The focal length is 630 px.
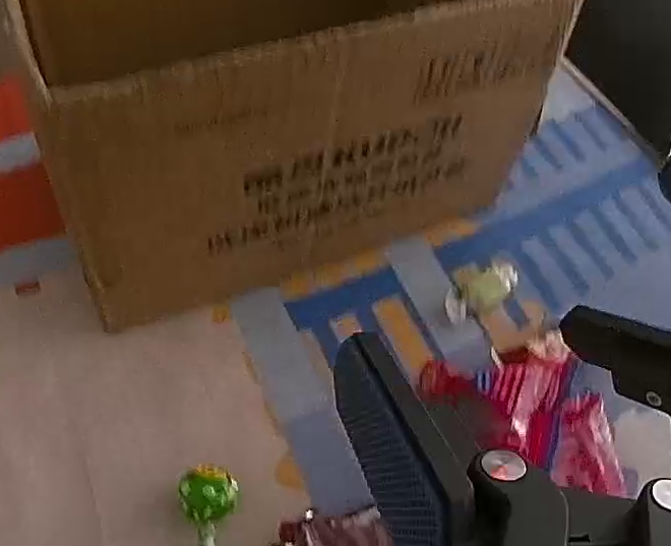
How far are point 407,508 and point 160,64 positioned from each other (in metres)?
0.308

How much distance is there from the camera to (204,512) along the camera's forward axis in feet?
0.753

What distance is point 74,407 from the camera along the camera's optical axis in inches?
10.29

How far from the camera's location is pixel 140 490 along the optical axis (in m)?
0.247

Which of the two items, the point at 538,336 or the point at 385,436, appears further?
the point at 538,336

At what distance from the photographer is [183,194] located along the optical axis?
219 millimetres

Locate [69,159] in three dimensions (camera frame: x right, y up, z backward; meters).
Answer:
(-0.082, 0.035, -0.180)

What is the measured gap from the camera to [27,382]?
0.263 m

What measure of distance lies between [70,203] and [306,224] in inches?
4.29

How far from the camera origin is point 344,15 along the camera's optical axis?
0.371 metres

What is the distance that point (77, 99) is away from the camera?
6.44 inches

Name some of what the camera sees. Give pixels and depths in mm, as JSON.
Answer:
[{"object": "open cardboard box", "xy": [289, 141], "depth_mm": 222}]

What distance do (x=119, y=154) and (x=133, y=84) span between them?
0.027 m

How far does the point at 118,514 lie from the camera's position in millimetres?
239

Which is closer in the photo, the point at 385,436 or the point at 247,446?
the point at 385,436

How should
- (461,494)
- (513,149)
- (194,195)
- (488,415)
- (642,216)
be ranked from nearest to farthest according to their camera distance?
(461,494) < (194,195) < (488,415) < (513,149) < (642,216)

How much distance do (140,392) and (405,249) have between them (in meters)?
0.155

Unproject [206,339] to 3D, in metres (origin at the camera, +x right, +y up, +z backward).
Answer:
(-0.060, -0.032, -0.291)
